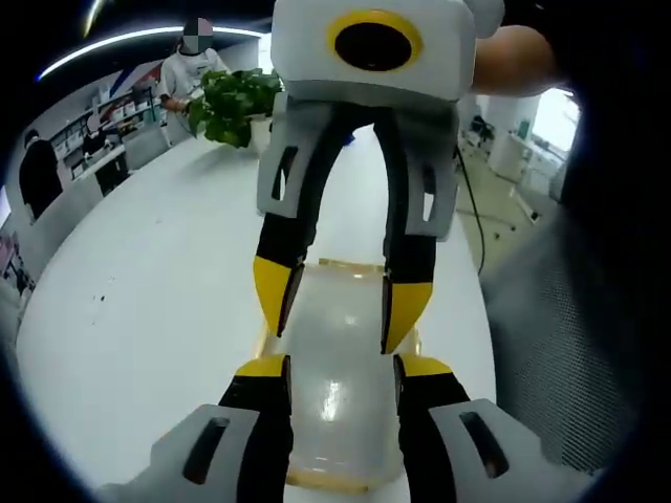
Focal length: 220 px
### Give the depth of point (511, 237) relative to the camera. I need it in m. Answer in JSON.
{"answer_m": 1.751}

### I'd like the distance from the camera to point (187, 344). I need it in m. Answer in JSON.
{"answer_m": 0.191}

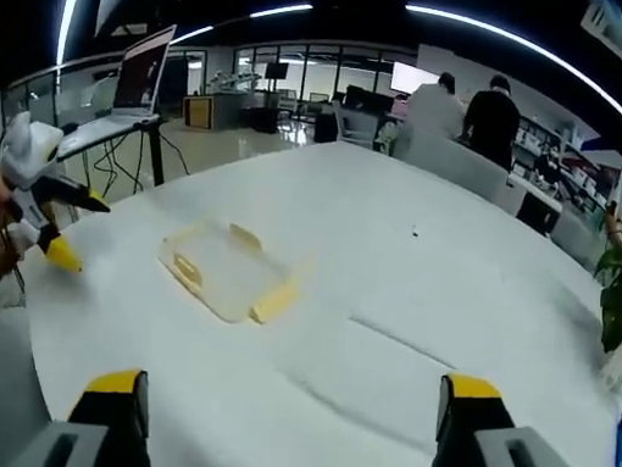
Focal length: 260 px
### Give the depth of point (314, 110) relative to the camera. I need it in m. Answer in JSON.
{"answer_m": 4.478}

### I'd like the distance from the camera to point (495, 313). I need it in m. Answer in JSON.
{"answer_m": 0.318}

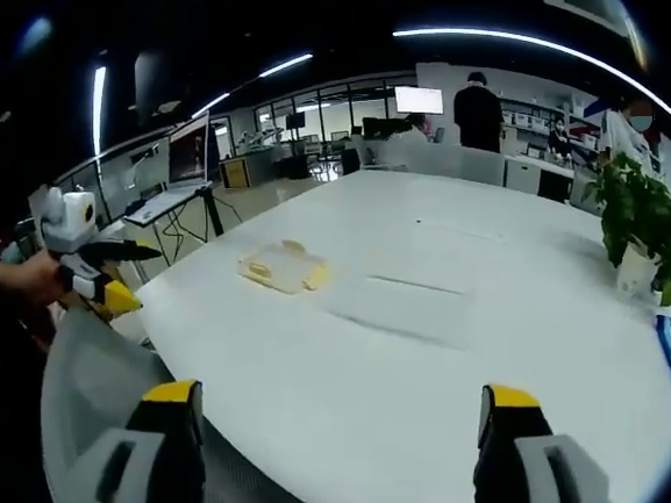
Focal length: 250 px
### Give the depth of point (335, 387) relative to the camera. I need it in m. Answer in JSON.
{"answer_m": 0.241}

### I'd like the distance from the camera to point (495, 265). I need it in m. Answer in JSON.
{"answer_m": 0.399}

